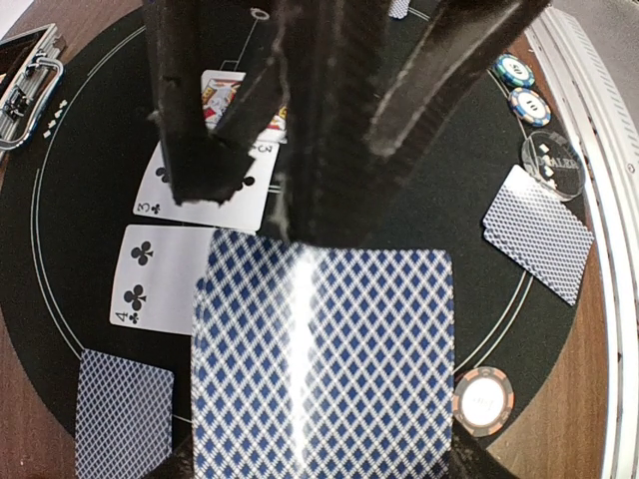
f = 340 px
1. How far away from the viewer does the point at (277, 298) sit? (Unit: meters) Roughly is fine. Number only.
0.07
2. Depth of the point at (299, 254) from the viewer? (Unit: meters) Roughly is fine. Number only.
0.07
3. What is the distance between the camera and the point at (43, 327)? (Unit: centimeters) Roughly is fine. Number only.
16
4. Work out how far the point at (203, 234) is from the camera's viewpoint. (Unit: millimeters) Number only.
185
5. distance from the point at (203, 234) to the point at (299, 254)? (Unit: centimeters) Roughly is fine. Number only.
13
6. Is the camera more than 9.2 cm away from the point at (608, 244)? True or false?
true
